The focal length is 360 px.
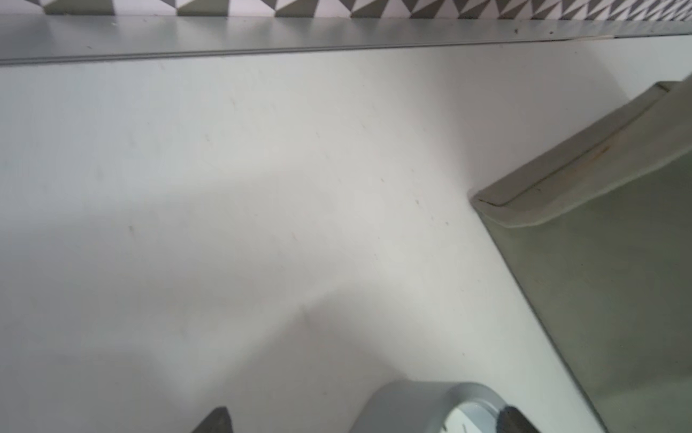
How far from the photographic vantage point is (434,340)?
0.174 meters

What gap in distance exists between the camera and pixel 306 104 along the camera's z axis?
0.202 m

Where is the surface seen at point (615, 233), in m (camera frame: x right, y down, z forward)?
(0.123, 0.007, 0.170)

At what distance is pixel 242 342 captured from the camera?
133 mm

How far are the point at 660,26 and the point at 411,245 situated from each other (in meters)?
0.610

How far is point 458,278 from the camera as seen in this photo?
0.195 metres

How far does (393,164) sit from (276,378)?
0.125 meters

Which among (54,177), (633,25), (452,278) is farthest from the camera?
(633,25)

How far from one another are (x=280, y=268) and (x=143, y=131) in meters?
0.084

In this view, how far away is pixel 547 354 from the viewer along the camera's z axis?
20.3cm

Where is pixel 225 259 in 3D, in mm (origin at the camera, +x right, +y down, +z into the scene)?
(-48, 16, 143)

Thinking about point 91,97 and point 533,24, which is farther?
point 533,24

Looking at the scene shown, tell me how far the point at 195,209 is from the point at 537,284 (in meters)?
0.183

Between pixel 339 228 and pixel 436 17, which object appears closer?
pixel 339 228

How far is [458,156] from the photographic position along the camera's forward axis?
0.780ft

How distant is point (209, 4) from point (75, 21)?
0.070 meters

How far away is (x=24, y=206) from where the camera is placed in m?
0.122

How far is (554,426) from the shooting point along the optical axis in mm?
187

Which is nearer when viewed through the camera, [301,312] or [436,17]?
[301,312]

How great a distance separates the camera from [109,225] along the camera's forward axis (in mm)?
131

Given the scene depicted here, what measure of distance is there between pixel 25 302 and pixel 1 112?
0.075 metres

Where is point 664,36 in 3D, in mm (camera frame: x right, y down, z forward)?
(454, -242, 520)

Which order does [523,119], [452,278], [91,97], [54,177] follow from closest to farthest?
[54,177]
[91,97]
[452,278]
[523,119]
